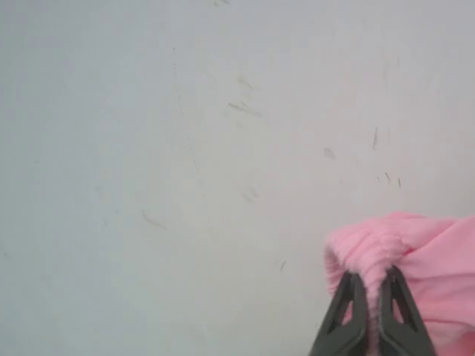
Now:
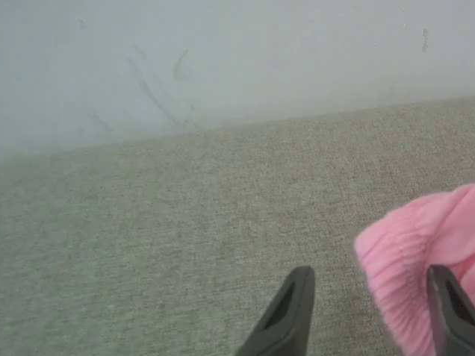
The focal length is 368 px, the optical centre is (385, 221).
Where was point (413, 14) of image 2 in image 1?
[318, 304]
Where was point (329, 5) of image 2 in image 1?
[264, 315]
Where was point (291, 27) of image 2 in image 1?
[239, 331]
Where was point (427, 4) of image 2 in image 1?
[326, 297]
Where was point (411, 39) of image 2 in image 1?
[319, 315]
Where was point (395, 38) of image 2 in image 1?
[308, 318]
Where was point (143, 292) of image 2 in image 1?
out of view
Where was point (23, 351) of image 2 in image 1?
out of view
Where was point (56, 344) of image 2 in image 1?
out of view
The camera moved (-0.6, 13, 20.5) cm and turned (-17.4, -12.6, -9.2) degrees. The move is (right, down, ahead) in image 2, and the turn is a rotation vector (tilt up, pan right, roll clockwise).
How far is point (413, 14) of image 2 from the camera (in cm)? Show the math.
Same point in image 1: (318, 304)
Lens distortion: small
Without the rotation = (318, 304) rotated by (17.4, 12.6, 9.2) degrees = (397, 185)
Disparity in y = 185 − 14 = 171 px
Pixels from centre = 185 − 221 = -36 px
Depth = (focal length × move down − pixels from centre × move ahead) / disparity = (368 × 13 − (-36) × 20.5) / 171 = (4784 − (-738)) / 171 = 5522 / 171 = 32.3 cm
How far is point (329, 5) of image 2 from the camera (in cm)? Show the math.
Same point in image 1: (264, 315)
Lens distortion: small
Without the rotation = (264, 315) rotated by (17.4, 12.6, 9.2) degrees = (347, 187)
Disparity in y = 187 − 5 = 182 px
Pixels from centre = 187 − 221 = -34 px
Depth = (focal length × move down − pixels from centre × move ahead) / disparity = (368 × 13 − (-34) × 20.5) / 182 = (4784 − (-697)) / 182 = 5481 / 182 = 30.1 cm
